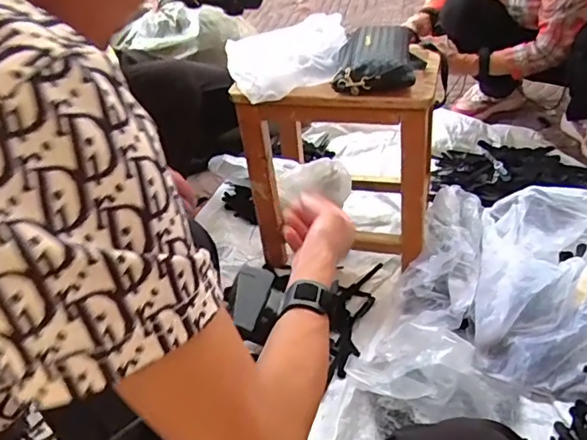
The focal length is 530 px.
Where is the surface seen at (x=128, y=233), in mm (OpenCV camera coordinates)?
(-78, 6, 258)

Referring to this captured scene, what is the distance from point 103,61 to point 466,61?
3.434 ft

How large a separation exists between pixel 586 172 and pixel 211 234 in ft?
2.702

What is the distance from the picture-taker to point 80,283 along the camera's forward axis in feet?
0.778

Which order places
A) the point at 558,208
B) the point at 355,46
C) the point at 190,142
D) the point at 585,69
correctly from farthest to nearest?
the point at 190,142
the point at 585,69
the point at 558,208
the point at 355,46

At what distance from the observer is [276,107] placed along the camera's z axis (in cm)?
84.9

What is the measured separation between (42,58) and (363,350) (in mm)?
744

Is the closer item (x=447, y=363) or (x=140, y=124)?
(x=140, y=124)

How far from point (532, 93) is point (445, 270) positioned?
77.9 cm

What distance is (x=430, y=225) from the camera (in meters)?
0.977

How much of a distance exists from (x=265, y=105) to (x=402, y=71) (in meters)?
0.226

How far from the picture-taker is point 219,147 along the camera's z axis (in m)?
1.296

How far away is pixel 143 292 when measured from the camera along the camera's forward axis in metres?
0.255

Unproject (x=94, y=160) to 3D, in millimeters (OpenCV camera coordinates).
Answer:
(-90, -27, 245)

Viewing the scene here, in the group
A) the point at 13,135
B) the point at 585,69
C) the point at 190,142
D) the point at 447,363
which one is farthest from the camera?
the point at 190,142

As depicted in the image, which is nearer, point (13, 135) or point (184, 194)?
point (13, 135)

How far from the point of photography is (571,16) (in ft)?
3.310

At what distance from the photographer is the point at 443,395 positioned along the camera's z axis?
629mm

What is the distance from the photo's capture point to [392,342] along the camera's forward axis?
0.735 meters

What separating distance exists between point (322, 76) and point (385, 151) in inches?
21.95

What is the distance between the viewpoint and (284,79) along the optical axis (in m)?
0.814

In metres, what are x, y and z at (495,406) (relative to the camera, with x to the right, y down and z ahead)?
(0.278, 0.256, 0.717)

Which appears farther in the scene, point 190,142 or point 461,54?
point 190,142
